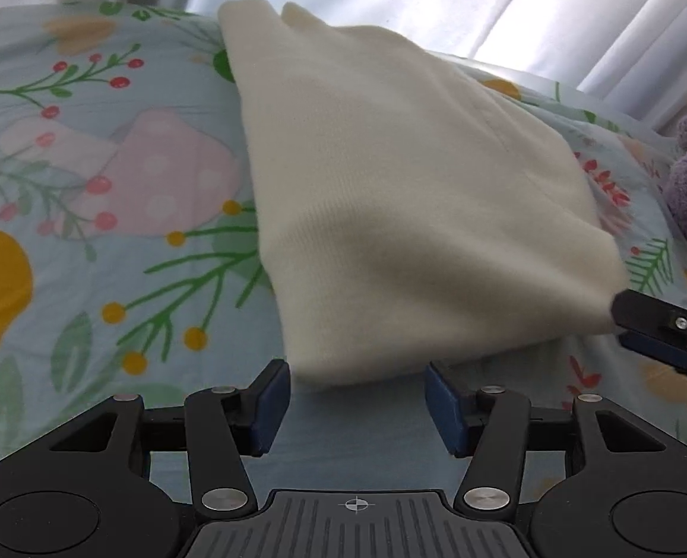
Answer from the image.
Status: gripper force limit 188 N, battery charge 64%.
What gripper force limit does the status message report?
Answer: 188 N
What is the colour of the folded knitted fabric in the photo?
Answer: Cream
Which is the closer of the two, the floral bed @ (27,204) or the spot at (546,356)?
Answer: floral bed @ (27,204)
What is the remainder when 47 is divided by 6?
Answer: The remainder when 47 is divided by 6 is 5.
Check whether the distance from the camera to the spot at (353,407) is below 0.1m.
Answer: No
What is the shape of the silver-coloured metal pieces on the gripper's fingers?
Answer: Round
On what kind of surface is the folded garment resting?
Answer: A floral-patterned bed sheet
